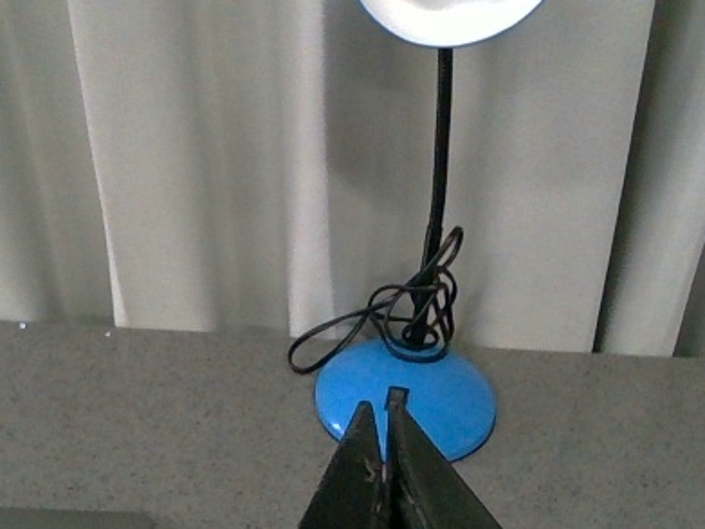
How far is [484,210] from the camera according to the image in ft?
1.856

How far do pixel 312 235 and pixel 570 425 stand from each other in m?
0.242

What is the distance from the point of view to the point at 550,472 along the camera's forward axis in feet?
1.662

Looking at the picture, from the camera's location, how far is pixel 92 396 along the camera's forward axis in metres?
0.543

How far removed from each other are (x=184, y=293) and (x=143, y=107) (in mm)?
168

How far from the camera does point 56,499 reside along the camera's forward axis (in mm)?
456

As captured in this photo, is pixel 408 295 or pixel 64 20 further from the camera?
pixel 408 295

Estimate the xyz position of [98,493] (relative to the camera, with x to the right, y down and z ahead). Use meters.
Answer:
(-0.168, 0.151, 0.463)

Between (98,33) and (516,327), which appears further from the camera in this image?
(516,327)

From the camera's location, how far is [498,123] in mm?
527

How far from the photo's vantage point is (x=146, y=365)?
1.901 ft

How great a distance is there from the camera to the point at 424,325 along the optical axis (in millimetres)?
564

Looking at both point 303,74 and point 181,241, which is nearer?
point 303,74

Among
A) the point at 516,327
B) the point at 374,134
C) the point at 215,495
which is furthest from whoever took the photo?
the point at 516,327

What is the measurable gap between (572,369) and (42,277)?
46.7 centimetres

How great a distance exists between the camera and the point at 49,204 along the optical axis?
1.992 feet

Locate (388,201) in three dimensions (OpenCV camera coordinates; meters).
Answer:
(0.028, -0.050, 0.575)

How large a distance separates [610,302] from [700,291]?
0.079 metres

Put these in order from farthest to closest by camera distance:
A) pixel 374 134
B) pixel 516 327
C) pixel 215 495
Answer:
pixel 516 327, pixel 374 134, pixel 215 495

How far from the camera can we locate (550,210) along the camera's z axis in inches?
22.07

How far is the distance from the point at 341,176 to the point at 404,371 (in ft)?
0.505

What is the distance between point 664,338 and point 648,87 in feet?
0.710

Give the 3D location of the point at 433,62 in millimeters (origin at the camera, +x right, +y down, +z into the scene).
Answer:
(57, -143, 510)
